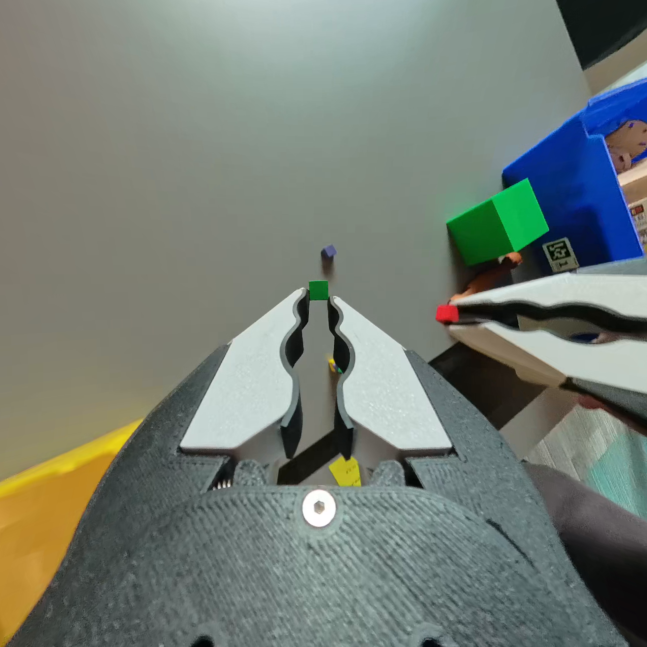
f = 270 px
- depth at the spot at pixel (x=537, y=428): 36 cm
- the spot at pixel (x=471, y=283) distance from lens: 32 cm
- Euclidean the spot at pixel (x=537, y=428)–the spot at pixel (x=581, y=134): 34 cm
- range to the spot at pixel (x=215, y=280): 24 cm
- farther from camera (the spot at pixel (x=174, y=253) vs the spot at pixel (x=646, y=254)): The spot at pixel (x=646, y=254)
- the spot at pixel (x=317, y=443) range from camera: 26 cm
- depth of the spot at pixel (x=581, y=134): 27 cm
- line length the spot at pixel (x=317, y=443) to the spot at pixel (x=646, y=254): 40 cm
